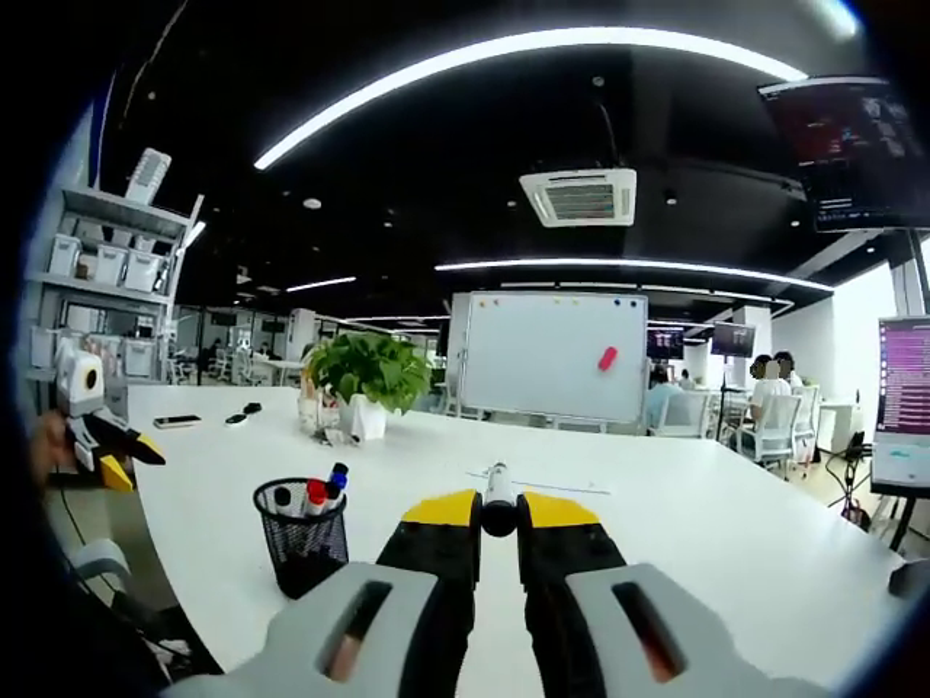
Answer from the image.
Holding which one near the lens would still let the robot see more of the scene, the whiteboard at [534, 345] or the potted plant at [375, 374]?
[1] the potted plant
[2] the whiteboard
1
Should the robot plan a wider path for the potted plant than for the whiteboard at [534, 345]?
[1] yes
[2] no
2
